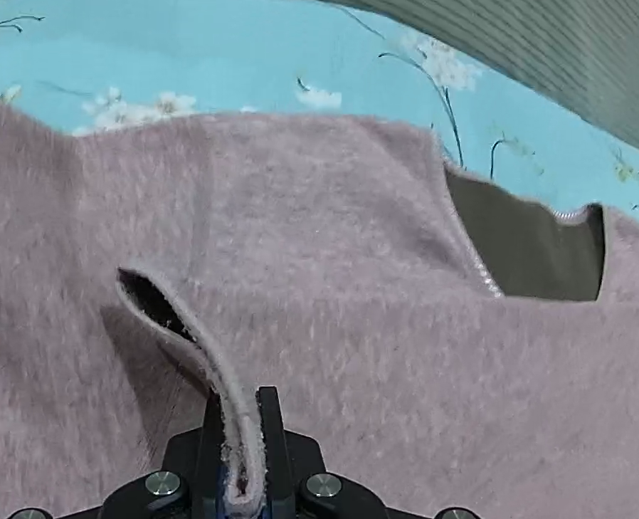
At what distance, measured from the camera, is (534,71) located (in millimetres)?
365

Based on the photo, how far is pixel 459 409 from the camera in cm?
15.8

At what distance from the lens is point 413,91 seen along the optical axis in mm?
275

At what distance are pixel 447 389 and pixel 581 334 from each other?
0.108 meters

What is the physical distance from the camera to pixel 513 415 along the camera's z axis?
0.546 feet

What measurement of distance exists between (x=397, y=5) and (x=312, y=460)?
1.111ft

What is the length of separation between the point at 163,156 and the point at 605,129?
0.485 m

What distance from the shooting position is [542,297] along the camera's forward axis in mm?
221

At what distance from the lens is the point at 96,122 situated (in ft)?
0.599

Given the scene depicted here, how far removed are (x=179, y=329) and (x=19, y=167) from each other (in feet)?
0.267

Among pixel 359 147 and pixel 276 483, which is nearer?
pixel 276 483

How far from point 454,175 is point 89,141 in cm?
19.2

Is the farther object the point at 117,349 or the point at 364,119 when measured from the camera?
the point at 364,119

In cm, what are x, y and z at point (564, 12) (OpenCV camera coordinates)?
(24.1, -23.0, 32.1)

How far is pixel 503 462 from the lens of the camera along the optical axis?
0.153 metres

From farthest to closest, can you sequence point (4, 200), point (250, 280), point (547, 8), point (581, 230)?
point (547, 8)
point (581, 230)
point (250, 280)
point (4, 200)

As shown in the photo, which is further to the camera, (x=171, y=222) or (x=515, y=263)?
(x=515, y=263)

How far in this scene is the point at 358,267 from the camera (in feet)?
0.590

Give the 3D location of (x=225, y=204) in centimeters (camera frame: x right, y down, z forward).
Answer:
(-3.7, -2.2, 17.3)

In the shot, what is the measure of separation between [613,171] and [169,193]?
406 millimetres

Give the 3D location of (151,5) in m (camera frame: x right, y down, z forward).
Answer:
(-0.102, -0.170, 0.241)

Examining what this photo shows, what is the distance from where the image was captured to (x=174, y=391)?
4.77 inches

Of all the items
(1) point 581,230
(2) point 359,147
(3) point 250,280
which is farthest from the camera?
(1) point 581,230
